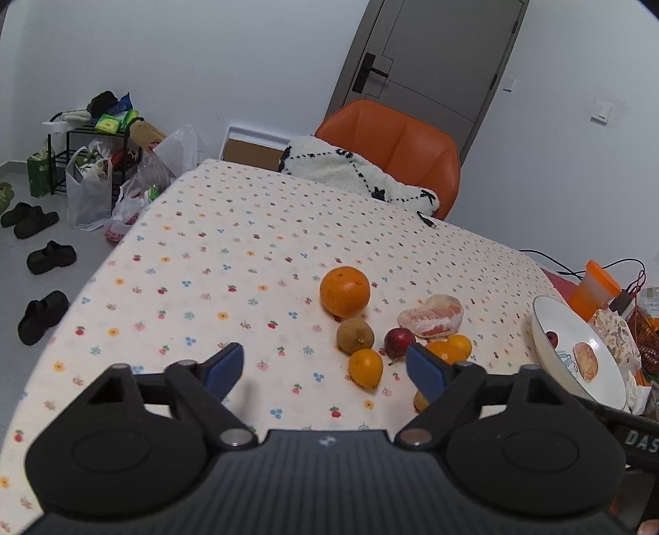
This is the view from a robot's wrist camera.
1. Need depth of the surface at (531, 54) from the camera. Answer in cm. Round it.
I'd say 106 cm.
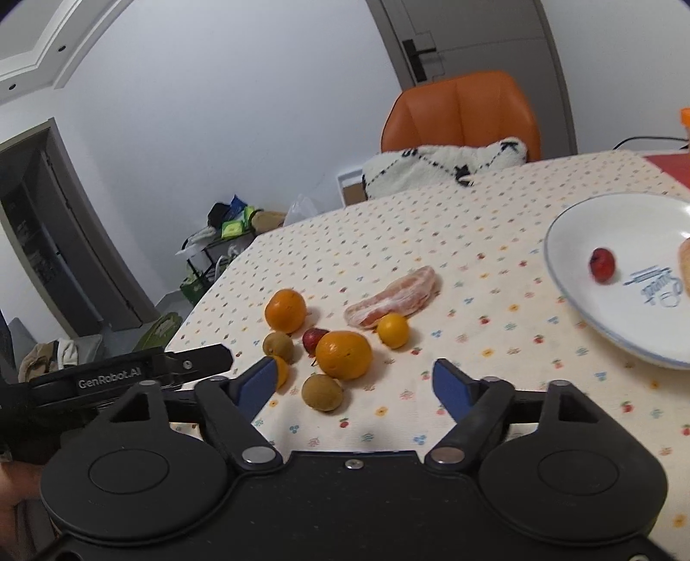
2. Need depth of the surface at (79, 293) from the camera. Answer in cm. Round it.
I'd say 239 cm.
